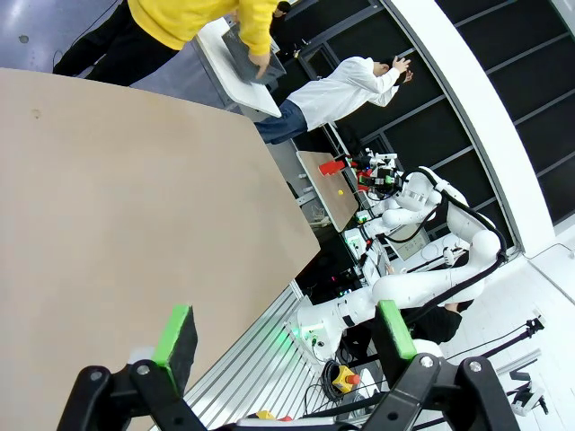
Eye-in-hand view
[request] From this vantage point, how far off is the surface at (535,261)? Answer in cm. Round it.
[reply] Estimated at 335 centimeters.
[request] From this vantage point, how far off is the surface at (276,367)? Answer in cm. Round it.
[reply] Estimated at 87 centimeters.
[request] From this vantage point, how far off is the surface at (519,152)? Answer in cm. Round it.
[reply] Estimated at 336 centimeters.
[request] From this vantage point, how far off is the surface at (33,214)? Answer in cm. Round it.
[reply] Estimated at 33 centimeters.
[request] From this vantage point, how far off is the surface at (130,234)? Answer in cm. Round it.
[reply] Estimated at 48 centimeters.
